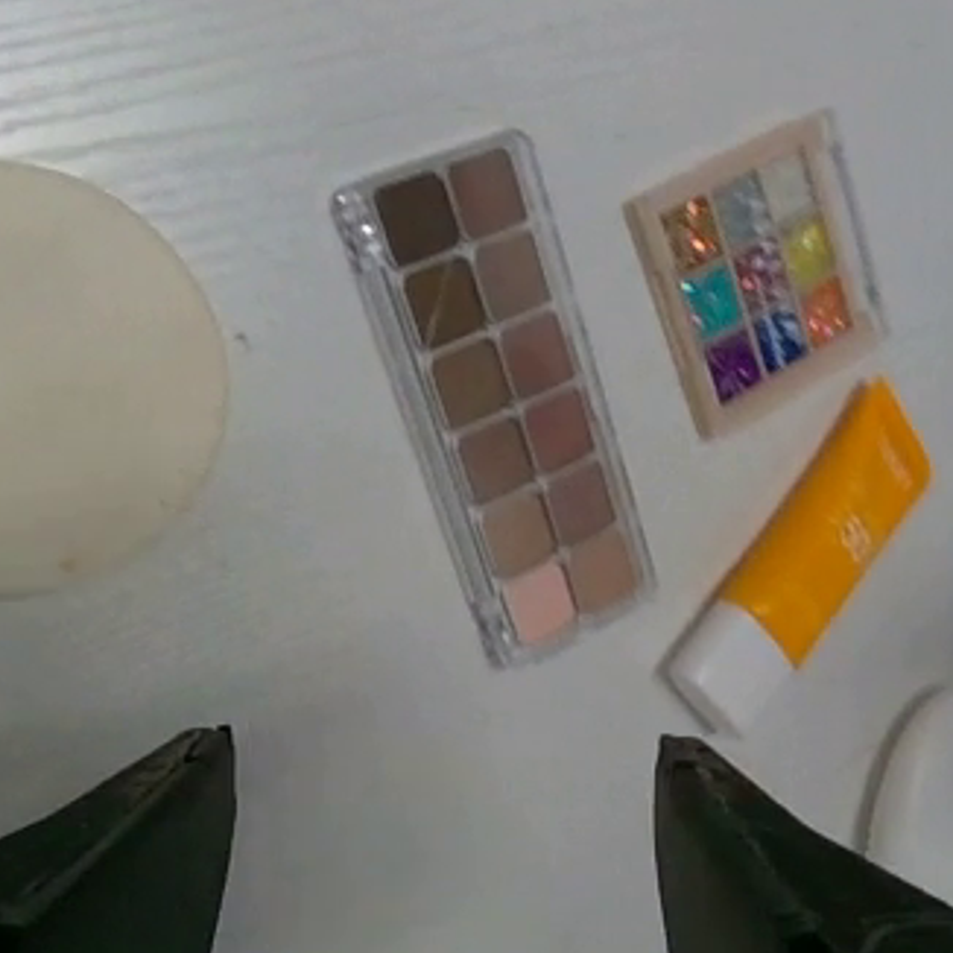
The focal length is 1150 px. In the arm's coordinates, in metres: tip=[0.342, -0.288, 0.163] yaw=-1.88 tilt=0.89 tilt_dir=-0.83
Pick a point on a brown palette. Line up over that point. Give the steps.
Brown palette: pixel (448, 235)
Where the gripper would land: (147, 626)
Gap right in the picture ≈ 0.075 m
Gap up in the picture ≈ 0.093 m
Picture right, in the arm's axes = (cos(yaw), sin(yaw)) = (cos(-1.88), sin(-1.88)) = (-0.304, -0.953)
Picture up, in the arm's axes = (-sin(yaw), cos(yaw)) = (0.953, -0.304)
Move = gap right × picture right + gap up × picture up = 0.075 × (-0.304, -0.953) + 0.093 × (0.953, -0.304) = (0.066, -0.100) m
New position = tip + move = (0.342, -0.288) + (0.066, -0.100) = (0.408, -0.388) m
Length of the move = √(0.066² + (-0.100)²) = 0.120 m
Lined up to begin with (within 0.02 m)? 0.120 ≥ 0.02, so no
